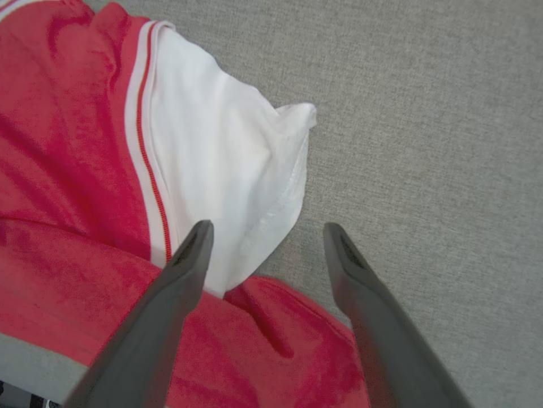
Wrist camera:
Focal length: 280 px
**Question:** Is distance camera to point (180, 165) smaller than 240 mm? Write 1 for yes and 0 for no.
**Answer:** 1

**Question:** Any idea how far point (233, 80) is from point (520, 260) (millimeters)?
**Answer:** 186 mm.

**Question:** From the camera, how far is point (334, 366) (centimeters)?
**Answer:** 15 cm.

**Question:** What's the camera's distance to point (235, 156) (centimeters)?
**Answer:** 14 cm.

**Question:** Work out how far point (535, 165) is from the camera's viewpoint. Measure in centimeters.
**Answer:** 15 cm.

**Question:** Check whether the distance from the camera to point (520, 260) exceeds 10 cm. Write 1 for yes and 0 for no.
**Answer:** 1

